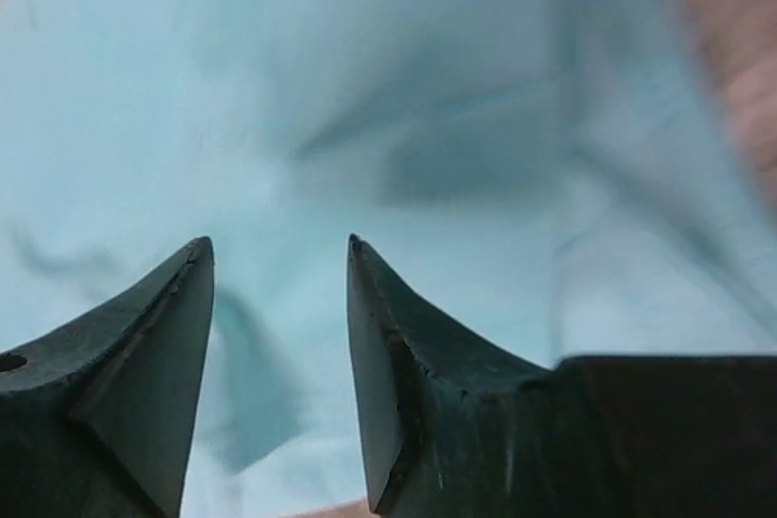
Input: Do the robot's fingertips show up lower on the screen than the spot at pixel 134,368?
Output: No.
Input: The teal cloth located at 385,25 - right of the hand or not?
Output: Yes.
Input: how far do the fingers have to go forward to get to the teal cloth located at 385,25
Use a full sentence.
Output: The fingertips would draw even with the teal cloth located at 385,25 after a forward move of 6.1cm.
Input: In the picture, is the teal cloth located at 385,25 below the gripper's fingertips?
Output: No.
